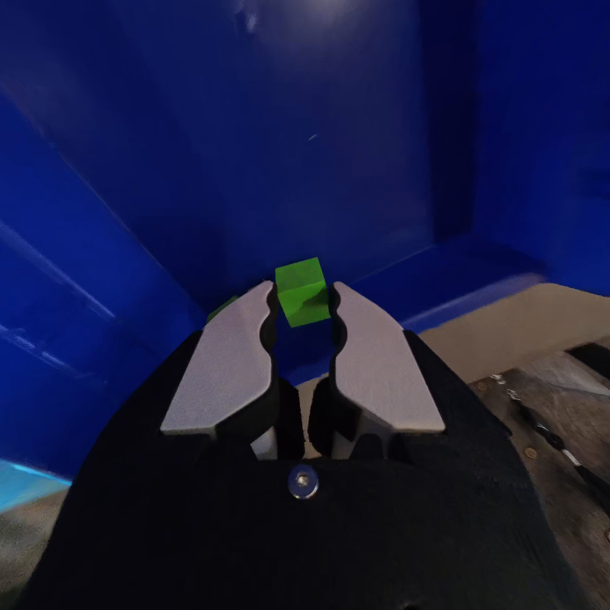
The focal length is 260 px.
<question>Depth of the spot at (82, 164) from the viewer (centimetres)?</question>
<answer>11.3</answer>
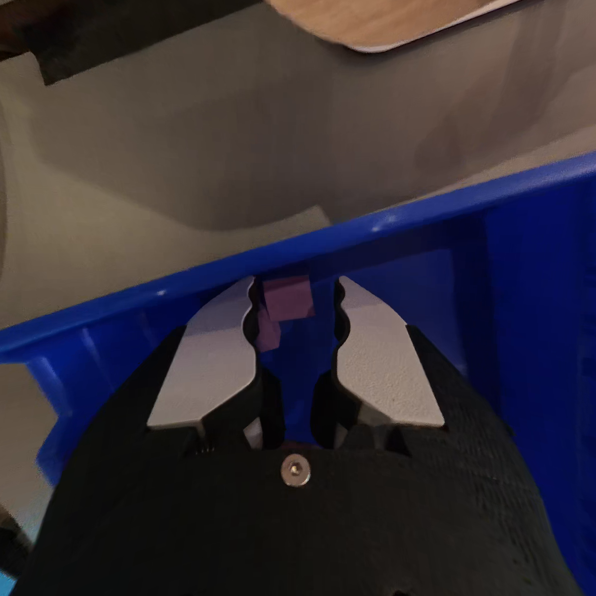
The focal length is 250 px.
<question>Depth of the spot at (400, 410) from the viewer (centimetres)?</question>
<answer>6.4</answer>
